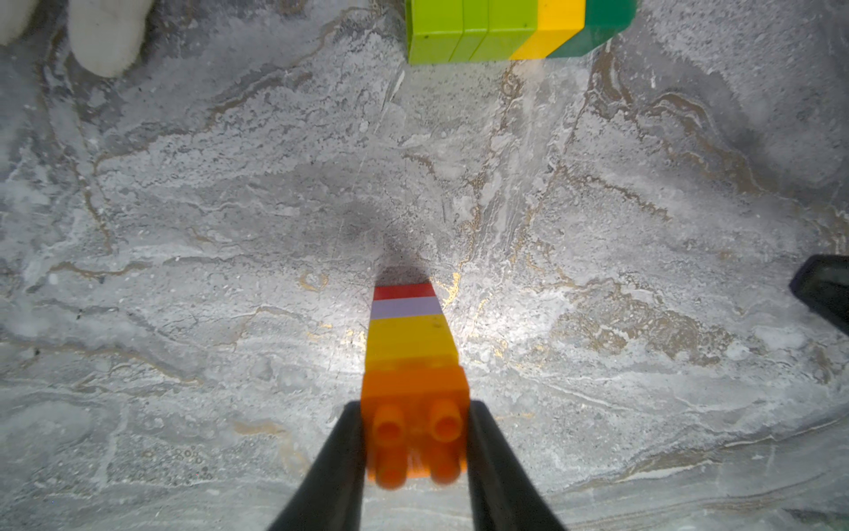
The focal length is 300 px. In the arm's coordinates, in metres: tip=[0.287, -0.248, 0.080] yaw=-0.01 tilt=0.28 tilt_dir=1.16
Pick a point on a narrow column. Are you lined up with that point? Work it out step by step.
Narrow column: at (413, 340)
Spot straight below the gripper: (418, 420)
Gap right in the picture ≈ 0.000 m
Gap up in the picture ≈ 0.019 m
Picture right, in the arm's axes = (cos(yaw), sin(yaw)) = (cos(-0.01), sin(-0.01)) = (1.000, -0.010)
Picture up, in the arm's axes = (-sin(yaw), cos(yaw)) = (0.010, 1.000)
Move = gap right × picture right + gap up × picture up = 0.000 × (1.000, -0.010) + 0.019 × (0.010, 1.000) = (0.000, 0.019) m
Goal = tip + move = (0.287, -0.248) + (0.000, 0.019) = (0.287, -0.229) m
Length of the move = √(0.000² + 0.019²) = 0.019 m
Lined up (within 0.02 m)? 0.019 < 0.02, so yes
